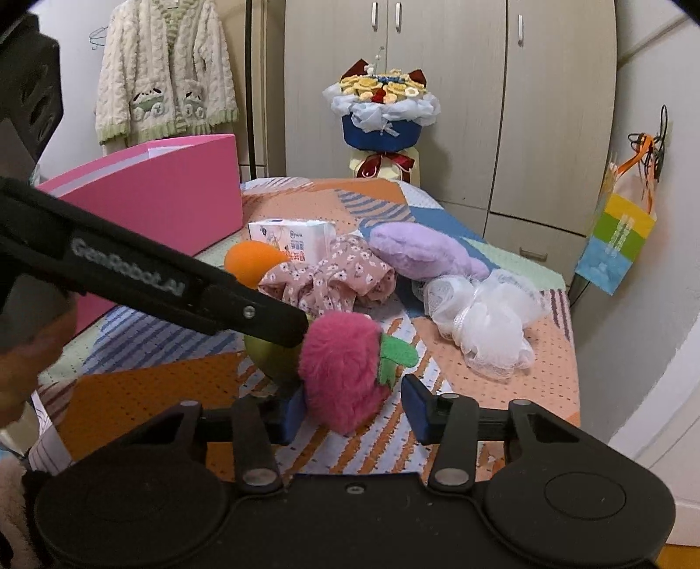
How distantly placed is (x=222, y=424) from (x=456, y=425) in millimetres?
64

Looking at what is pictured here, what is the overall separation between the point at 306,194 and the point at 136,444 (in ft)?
1.191

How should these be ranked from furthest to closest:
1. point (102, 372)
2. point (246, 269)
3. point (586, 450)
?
point (246, 269)
point (102, 372)
point (586, 450)

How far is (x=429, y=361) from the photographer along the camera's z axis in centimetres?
20.1

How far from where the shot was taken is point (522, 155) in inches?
31.12

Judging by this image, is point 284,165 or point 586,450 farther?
point 284,165

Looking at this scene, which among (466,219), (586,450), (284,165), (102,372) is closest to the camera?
(586,450)

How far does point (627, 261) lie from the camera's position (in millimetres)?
455

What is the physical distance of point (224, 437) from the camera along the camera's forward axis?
0.085 metres

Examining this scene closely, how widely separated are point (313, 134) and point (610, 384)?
1.106m

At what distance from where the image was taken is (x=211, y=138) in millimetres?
307

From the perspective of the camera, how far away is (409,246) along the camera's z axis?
19.0cm

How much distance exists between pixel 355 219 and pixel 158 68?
3.475 ft

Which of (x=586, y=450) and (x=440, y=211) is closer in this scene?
(x=586, y=450)

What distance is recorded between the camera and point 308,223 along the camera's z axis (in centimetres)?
24.0

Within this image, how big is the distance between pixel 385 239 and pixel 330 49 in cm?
98.2

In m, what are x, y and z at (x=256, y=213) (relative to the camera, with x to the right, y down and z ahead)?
(-0.116, -0.113, 0.364)

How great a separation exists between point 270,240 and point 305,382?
0.168 metres

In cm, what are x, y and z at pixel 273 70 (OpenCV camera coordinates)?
(-32.1, -95.1, 101.9)

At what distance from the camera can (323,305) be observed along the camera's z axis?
188 mm

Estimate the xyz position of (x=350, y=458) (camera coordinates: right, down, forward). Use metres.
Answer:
(-0.002, 0.072, 0.146)

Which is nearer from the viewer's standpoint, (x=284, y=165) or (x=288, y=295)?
(x=288, y=295)

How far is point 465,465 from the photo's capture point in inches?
2.32
